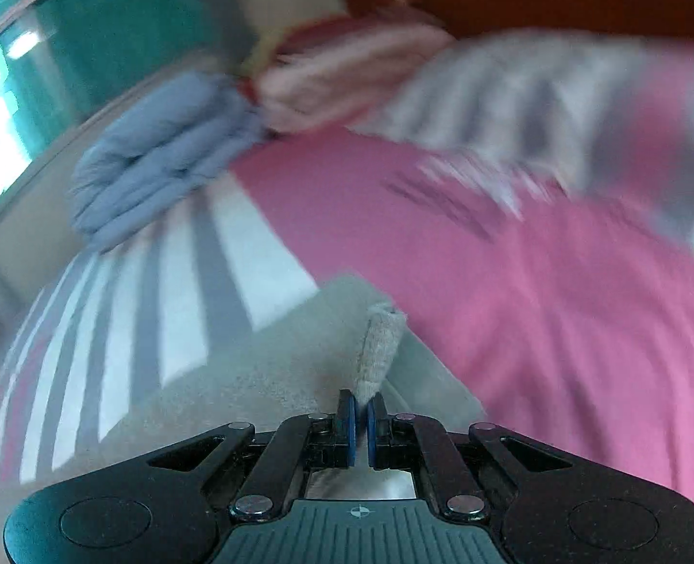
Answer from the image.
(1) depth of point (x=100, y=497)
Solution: 47 millimeters
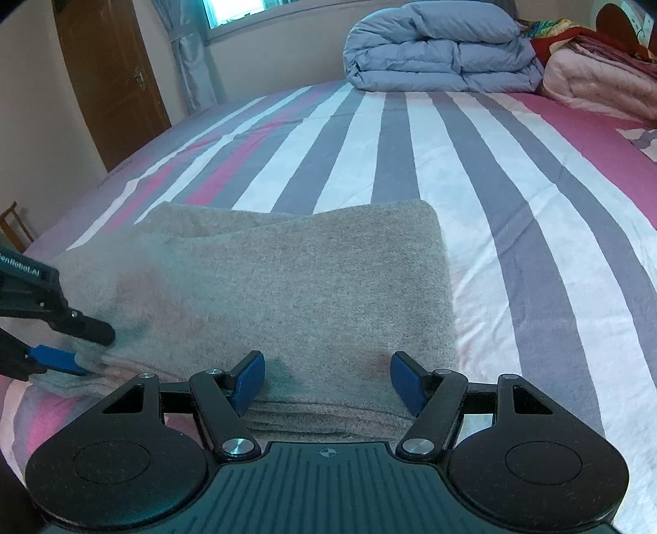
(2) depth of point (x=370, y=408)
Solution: 121 millimeters
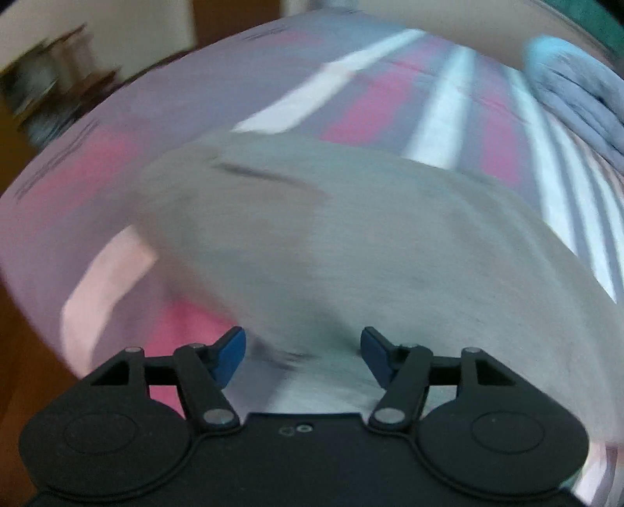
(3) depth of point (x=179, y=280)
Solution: 200 millimeters
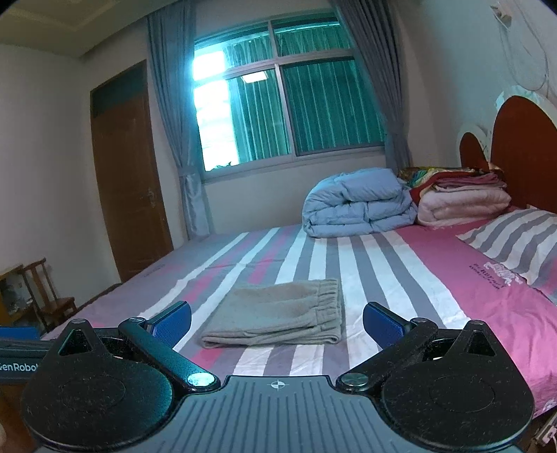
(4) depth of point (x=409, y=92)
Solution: 1774 millimeters
